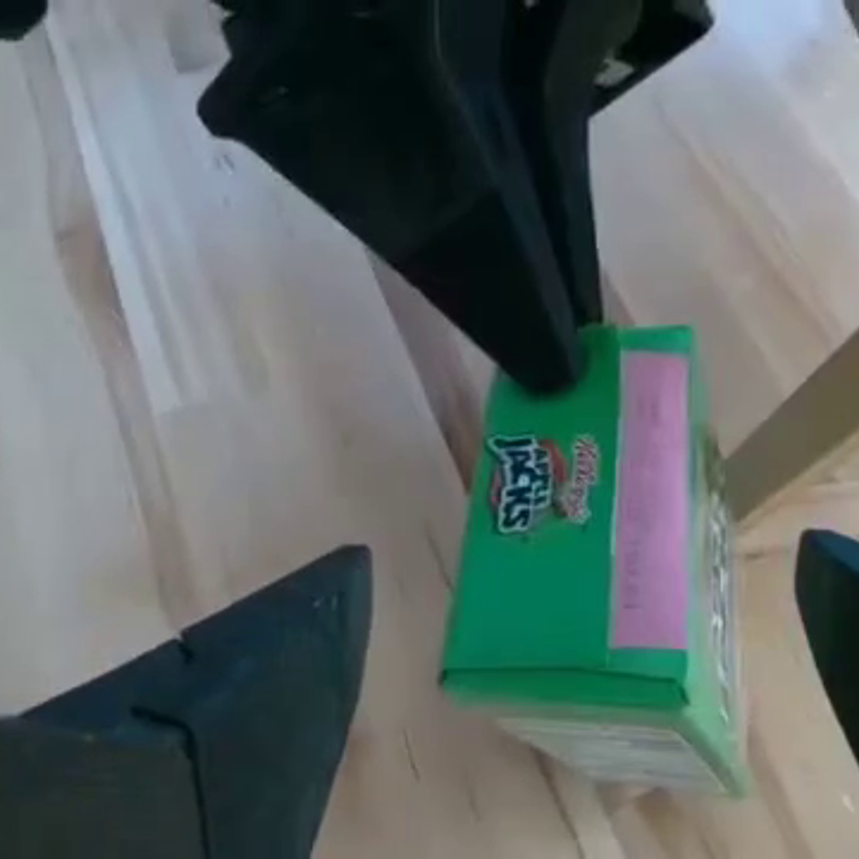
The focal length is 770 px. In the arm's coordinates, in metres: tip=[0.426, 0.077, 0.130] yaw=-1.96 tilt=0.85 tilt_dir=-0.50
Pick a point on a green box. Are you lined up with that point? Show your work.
Green box: pixel (597, 538)
Where the gripper would land if lowered straight down: (569, 590)
Error right in the picture ≈ 0.004 m
Error up in the picture ≈ 0.008 m
Picture right, in the arm's axes = (cos(yaw), sin(yaw)) = (cos(-1.96), sin(-1.96)) = (-0.379, -0.925)
Picture up, in the arm's axes = (-sin(yaw), cos(yaw)) = (0.925, -0.379)
Move = error right × picture right + error up × picture up = 0.004 × (-0.379, -0.925) + 0.008 × (0.925, -0.379) = (0.006, -0.007) m
Target = tip + move = (0.426, 0.077) + (0.006, -0.007) = (0.432, 0.070) m
Length of the move = √(0.006² + (-0.007)²) = 0.009 m
Lined up (within 0.02 m)? 0.009 < 0.02, so yes
